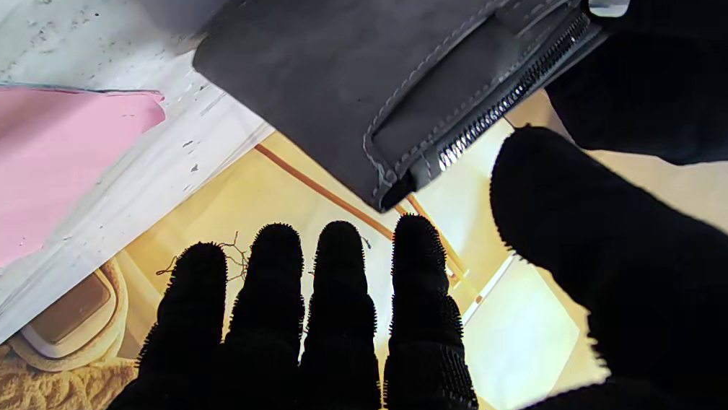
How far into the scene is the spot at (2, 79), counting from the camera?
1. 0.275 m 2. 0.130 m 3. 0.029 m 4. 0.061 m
2
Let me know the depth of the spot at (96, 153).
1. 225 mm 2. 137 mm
1
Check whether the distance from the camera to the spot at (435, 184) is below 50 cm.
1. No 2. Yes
1
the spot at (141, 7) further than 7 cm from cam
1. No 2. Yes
2
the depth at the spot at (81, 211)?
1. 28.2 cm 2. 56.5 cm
1
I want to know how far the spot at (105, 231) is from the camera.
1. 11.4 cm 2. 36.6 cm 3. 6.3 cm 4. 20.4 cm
2
